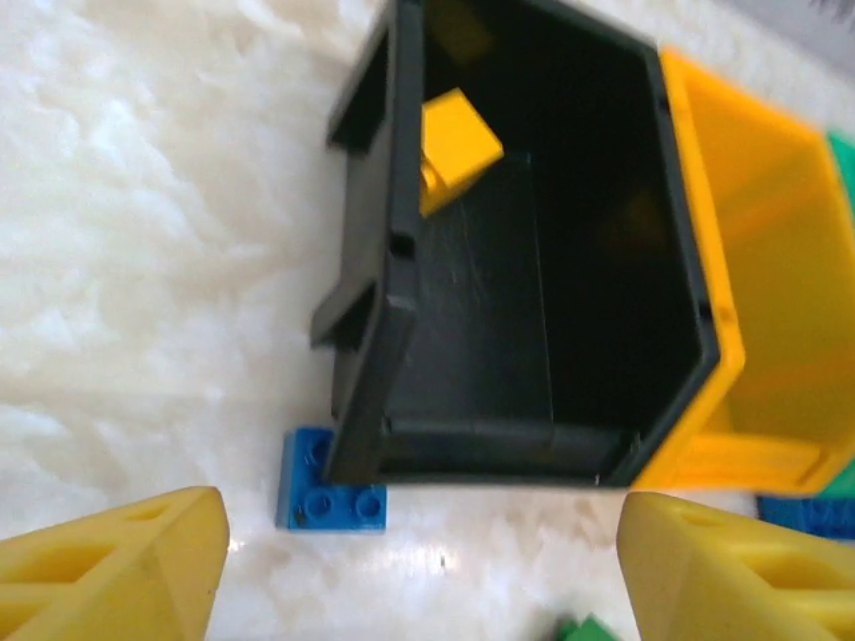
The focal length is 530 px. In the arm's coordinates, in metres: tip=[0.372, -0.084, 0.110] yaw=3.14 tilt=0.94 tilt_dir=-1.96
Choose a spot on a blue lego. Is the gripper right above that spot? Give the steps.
Blue lego: pixel (313, 506)
Going straight down, the gripper lands at: (301, 524)
Offset right in the picture: about 0.003 m
Offset up in the picture: about 0.005 m
Picture right, in the arm's axes = (cos(yaw), sin(yaw)) = (cos(3.14), sin(3.14)) = (-1.000, 0.002)
Picture up, in the arm's axes = (-sin(yaw), cos(yaw)) = (-0.002, -1.000)
Move = offset right * picture right + offset up * picture up = 0.003 * (-1.000, 0.002) + 0.005 * (-0.002, -1.000) = (-0.003, -0.005) m
Target = tip + move = (0.372, -0.084) + (-0.003, -0.005) = (0.369, -0.089) m
Length of the move = sqrt((-0.003)^2 + (-0.005)^2) = 0.006 m
Lined up (within 0.02 m)? 0.006 < 0.02, so yes
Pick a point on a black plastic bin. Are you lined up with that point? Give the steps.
Black plastic bin: pixel (521, 333)
Going straight down, the gripper lands at: (301, 524)
Offset right in the picture: about 0.097 m
Offset up in the picture: about 0.083 m
Picture right, in the arm's axes = (cos(yaw), sin(yaw)) = (cos(3.14), sin(3.14)) = (-1.000, 0.002)
Picture up, in the arm's axes = (-sin(yaw), cos(yaw)) = (-0.002, -1.000)
Move = offset right * picture right + offset up * picture up = 0.097 * (-1.000, 0.002) + 0.083 * (-0.002, -1.000) = (-0.097, -0.083) m
Target = tip + move = (0.372, -0.084) + (-0.097, -0.083) = (0.275, -0.167) m
Length of the move = sqrt((-0.097)^2 + (-0.083)^2) = 0.128 m
Lined up (within 0.02 m)? 0.128 >= 0.02, so no
